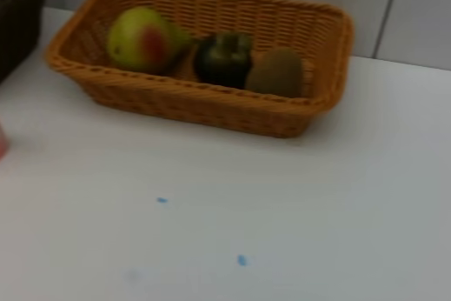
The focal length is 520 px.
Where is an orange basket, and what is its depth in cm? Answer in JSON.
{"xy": [317, 30], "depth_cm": 63.2}
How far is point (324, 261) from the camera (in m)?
0.461
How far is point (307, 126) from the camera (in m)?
0.563
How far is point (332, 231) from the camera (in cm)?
48.4
